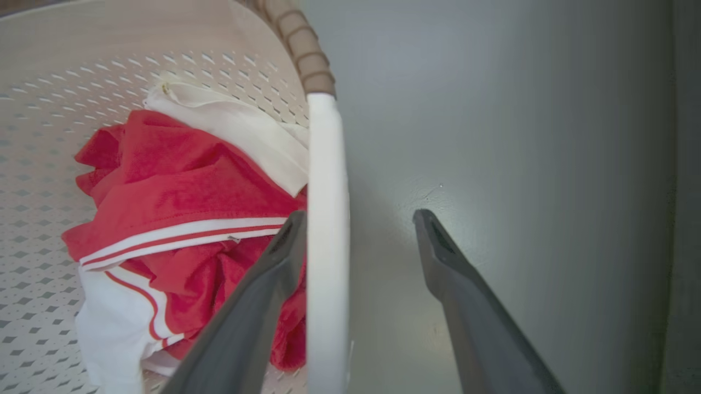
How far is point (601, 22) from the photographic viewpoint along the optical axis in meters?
0.198

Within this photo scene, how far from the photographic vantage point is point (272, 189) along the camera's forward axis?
18.0cm

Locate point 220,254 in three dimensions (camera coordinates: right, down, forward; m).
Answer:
(-0.083, 0.037, 0.169)

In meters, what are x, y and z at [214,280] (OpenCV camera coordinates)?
(-0.086, 0.054, 0.167)

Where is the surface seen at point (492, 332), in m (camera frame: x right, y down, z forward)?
(0.032, 0.031, 0.060)

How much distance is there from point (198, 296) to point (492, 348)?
16.5 cm

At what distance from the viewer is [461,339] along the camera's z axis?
67 millimetres

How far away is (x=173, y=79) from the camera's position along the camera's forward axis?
0.158 m

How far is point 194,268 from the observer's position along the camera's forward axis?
0.520 ft

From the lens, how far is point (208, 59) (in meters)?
0.149

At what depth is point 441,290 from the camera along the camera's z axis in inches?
3.19

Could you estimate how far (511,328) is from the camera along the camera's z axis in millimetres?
60

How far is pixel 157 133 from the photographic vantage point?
15.9cm
